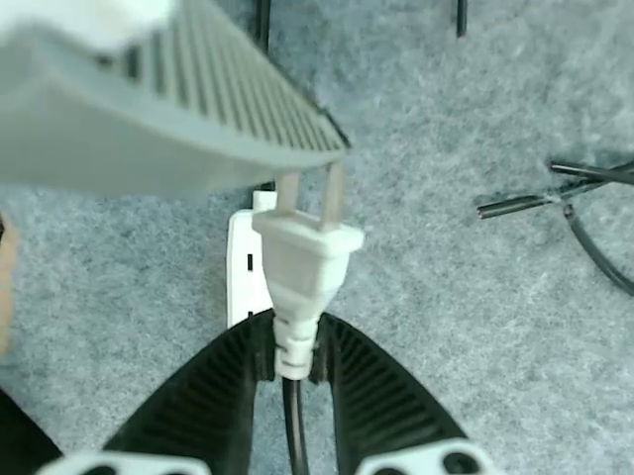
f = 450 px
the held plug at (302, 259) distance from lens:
10 centimeters
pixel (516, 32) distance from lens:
17 centimeters
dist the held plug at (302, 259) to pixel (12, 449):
16 centimeters
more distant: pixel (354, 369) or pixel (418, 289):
pixel (418, 289)
